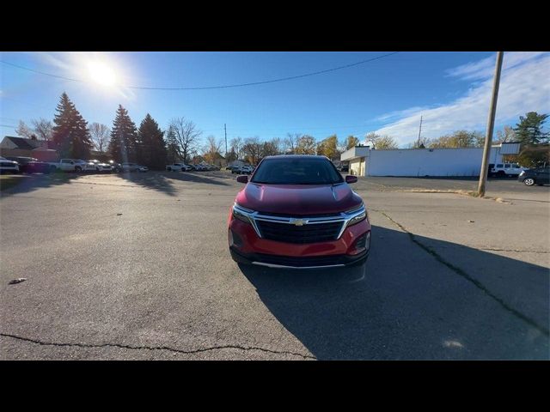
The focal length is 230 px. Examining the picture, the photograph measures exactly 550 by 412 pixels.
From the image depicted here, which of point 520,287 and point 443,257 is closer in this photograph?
point 520,287

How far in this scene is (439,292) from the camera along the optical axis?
2.99m

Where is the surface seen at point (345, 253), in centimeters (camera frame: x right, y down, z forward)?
(86, 58, 286)

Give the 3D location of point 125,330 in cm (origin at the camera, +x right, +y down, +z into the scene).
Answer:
(-145, 121, 228)

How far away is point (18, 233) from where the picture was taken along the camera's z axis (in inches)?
209

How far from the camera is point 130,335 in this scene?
2213mm

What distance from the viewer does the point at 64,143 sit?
134 feet

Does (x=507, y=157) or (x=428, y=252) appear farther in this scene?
(x=507, y=157)

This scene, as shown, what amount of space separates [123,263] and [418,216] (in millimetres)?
7865

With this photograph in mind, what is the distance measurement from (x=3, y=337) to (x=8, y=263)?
2417 mm

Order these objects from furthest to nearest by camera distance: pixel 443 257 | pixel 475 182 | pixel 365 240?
pixel 475 182, pixel 443 257, pixel 365 240

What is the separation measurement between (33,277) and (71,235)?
2.19 m

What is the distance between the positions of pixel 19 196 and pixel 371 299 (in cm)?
1483

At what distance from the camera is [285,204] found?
296 cm

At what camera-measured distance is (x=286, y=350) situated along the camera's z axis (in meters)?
2.04

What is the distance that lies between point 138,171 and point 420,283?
152 ft

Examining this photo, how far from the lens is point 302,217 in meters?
2.78

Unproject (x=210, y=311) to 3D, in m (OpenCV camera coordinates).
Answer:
(-0.72, 1.16, 2.60)

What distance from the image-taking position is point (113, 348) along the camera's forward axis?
2049 millimetres

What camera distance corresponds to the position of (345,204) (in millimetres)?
3068

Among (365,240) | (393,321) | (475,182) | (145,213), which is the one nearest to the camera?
(393,321)

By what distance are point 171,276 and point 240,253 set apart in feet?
3.87
